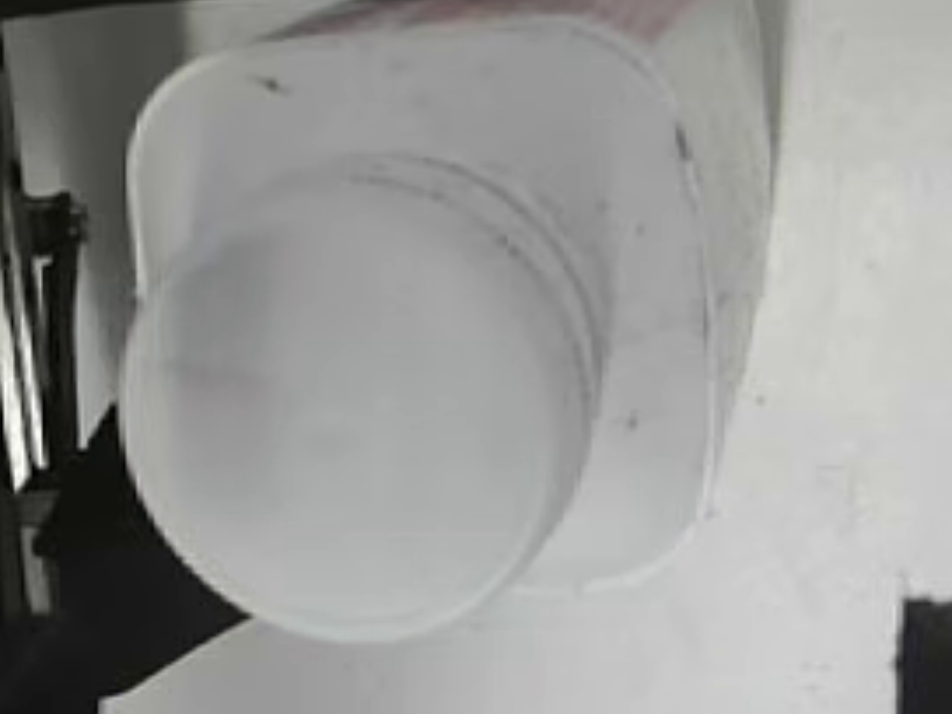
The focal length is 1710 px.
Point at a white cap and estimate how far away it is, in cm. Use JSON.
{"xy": [362, 358], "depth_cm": 13.2}
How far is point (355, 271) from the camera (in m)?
0.132
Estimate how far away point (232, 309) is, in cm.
13.4
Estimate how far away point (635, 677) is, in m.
0.285
